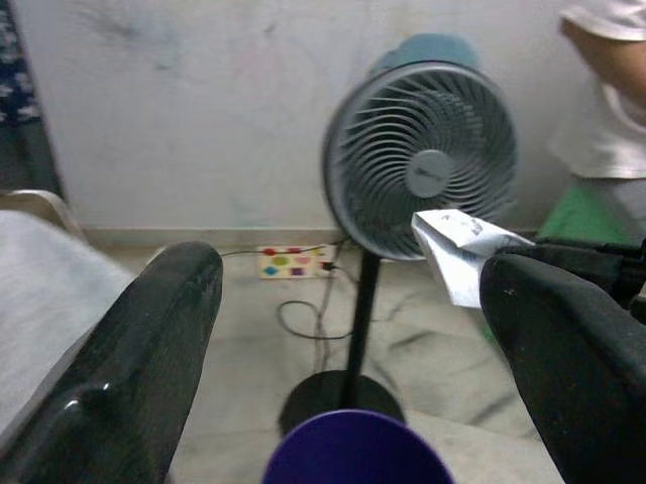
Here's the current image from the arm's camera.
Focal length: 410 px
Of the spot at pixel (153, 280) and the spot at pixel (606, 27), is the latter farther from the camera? Yes.
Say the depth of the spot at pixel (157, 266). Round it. Approximately 8 centimeters.
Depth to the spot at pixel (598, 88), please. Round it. Approximately 85 centimeters.
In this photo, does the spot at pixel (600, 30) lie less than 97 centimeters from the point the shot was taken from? Yes.
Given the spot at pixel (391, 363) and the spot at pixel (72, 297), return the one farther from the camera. The spot at pixel (391, 363).
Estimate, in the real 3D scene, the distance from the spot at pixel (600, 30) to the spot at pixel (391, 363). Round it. Approximately 85 centimeters.
